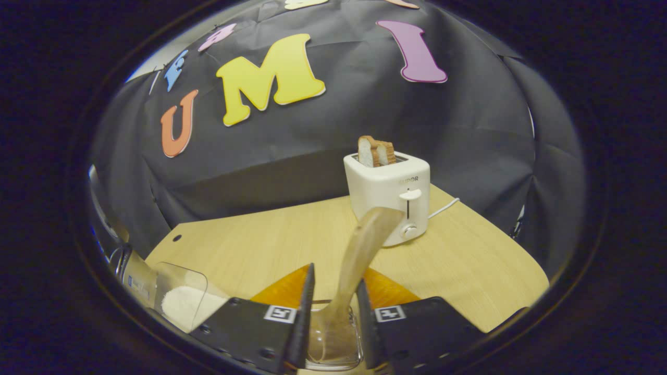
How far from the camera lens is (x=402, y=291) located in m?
0.093

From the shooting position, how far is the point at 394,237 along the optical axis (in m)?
0.290

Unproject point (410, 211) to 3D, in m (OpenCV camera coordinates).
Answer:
(0.134, 0.015, 0.268)

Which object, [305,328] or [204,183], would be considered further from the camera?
[204,183]

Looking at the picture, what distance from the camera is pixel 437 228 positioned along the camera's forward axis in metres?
0.309

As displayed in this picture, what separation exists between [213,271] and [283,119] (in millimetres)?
486

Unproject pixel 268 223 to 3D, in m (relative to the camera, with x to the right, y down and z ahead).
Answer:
(-0.178, 0.066, 0.466)

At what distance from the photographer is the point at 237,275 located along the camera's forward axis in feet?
0.941

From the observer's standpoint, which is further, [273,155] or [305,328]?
[273,155]

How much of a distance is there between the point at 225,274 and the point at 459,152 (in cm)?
73.0

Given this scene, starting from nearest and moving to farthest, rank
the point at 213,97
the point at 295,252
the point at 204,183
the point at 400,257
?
the point at 400,257 → the point at 295,252 → the point at 213,97 → the point at 204,183

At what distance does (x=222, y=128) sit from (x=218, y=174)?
7.48 inches

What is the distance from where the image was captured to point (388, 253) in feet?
0.941

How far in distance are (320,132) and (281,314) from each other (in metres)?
0.458

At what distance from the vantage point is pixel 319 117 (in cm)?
40.5

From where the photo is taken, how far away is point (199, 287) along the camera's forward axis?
245 mm

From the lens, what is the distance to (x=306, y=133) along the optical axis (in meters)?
0.433

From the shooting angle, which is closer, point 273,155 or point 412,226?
point 412,226

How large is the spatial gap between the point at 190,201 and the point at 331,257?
0.722m

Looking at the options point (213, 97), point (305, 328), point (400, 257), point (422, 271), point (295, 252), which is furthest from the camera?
point (213, 97)

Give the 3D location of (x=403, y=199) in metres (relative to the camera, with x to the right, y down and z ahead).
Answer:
(0.116, -0.006, 0.258)

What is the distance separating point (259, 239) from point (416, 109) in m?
0.573

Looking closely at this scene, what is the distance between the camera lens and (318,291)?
0.775 feet
